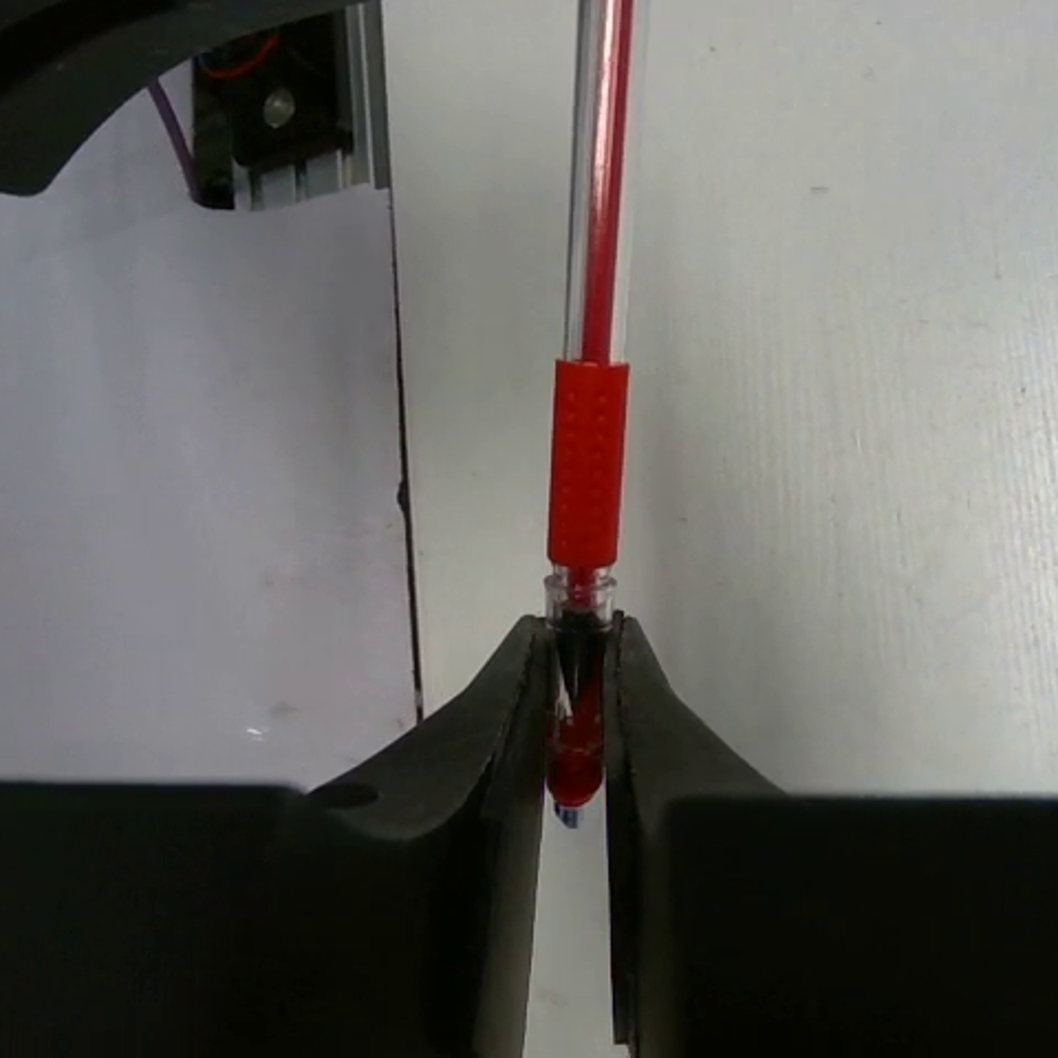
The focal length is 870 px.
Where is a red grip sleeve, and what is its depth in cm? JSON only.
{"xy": [585, 463], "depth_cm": 12.1}
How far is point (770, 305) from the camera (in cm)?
35.4
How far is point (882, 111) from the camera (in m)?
0.339
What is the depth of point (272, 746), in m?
0.440
